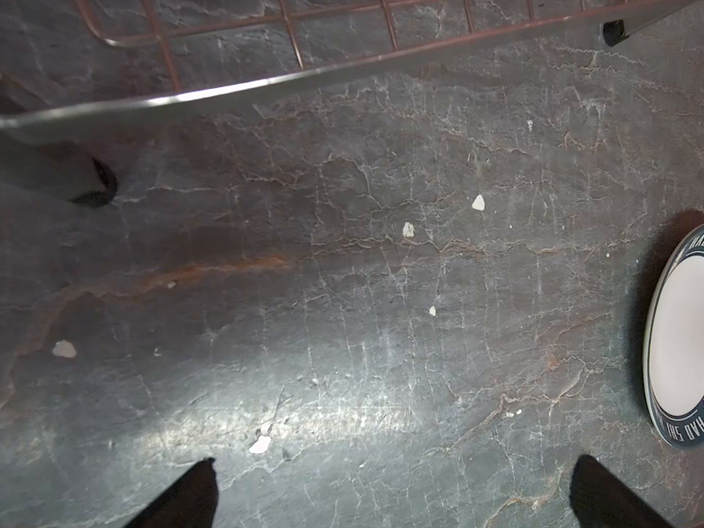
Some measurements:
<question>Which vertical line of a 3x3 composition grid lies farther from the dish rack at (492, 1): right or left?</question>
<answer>left</answer>
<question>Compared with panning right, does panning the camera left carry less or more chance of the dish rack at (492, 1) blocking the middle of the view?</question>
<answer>less</answer>
